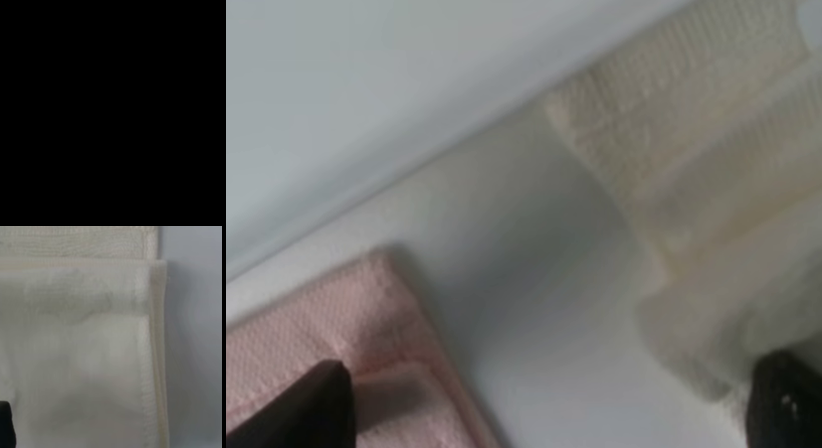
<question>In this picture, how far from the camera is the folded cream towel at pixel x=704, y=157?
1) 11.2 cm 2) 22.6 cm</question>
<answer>1</answer>
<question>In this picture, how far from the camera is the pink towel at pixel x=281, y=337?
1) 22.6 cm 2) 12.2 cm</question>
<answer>2</answer>
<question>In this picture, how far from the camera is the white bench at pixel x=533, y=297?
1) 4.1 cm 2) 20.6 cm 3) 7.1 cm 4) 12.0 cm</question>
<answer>4</answer>
